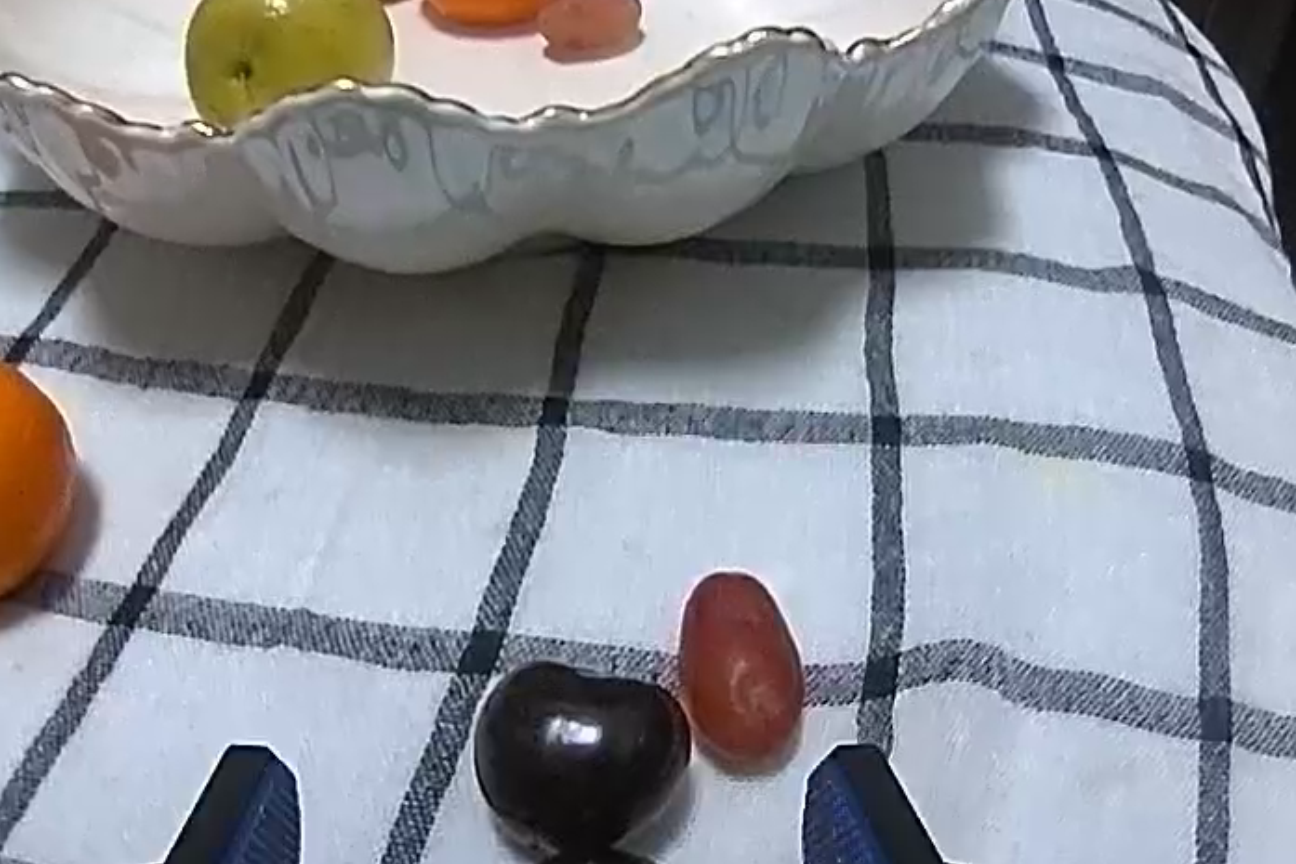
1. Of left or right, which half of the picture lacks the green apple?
right
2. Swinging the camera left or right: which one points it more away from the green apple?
right
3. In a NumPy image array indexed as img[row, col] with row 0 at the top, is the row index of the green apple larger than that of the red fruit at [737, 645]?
no
